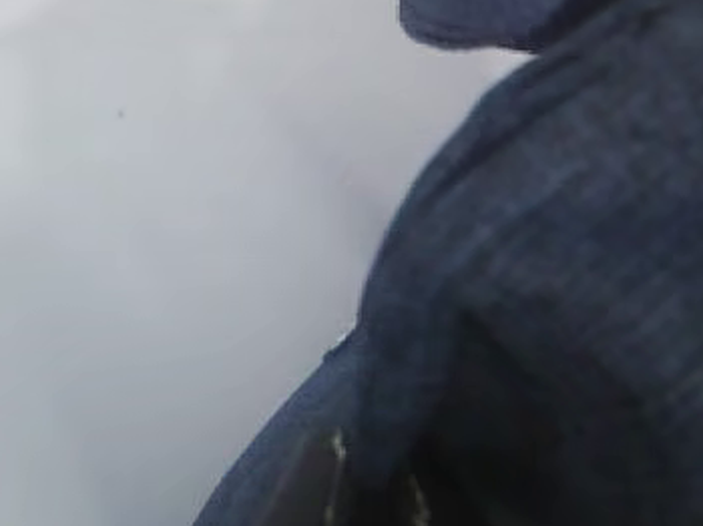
The point at (57, 243) lies at roughly 270 mm from the camera.
The point at (153, 294) lies at roughly 267 mm from the camera.
distance from the point at (233, 39) to the point at (3, 298) is roughly 122 mm
The camera is separated from the point at (3, 298) by 257 mm.
